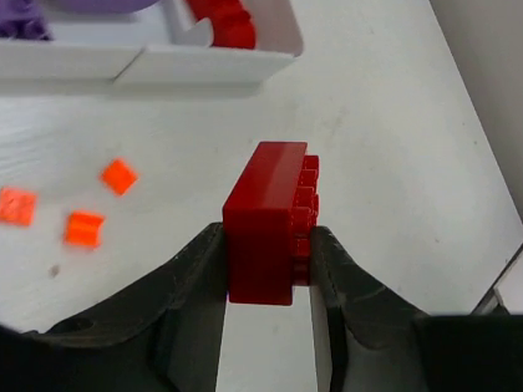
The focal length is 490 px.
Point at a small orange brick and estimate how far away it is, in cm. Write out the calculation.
Pixel: (14, 209)
Endpoints: (11, 222), (18, 189)
Size in pixels = √((18 - 11)² + (222 - 189)²) = 34 px
Actual size ≈ 1.6 cm
Depth = focal length · actual size / size in pixels = 490 · 1.6 / 34 = 23.1 cm
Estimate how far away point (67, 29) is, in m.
0.27
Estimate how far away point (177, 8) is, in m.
0.32
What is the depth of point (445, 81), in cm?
60.8
